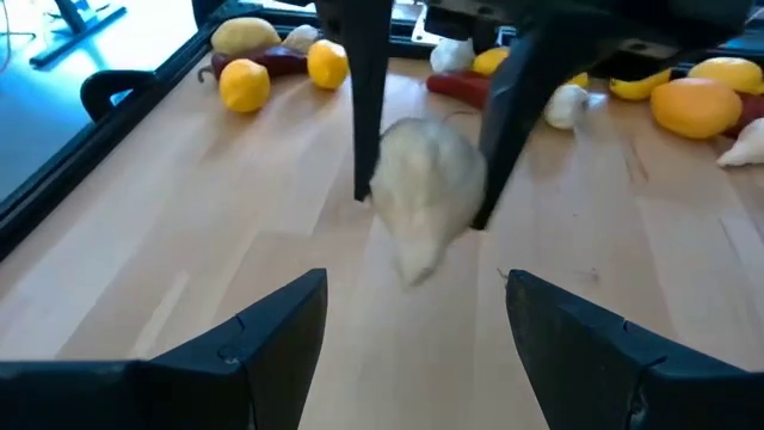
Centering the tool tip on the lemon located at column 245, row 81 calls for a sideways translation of 16.4cm to the left.
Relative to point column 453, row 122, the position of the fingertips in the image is lower.
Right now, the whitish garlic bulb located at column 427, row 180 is 3.4cm from the gripper tips.
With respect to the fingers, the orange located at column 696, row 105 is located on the right.
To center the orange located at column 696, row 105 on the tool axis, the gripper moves 30.3cm to the right and 3.1cm up.
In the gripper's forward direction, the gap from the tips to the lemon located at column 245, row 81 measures 34.7cm.
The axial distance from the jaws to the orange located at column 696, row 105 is 30.7cm.
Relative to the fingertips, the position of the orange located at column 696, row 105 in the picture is higher.
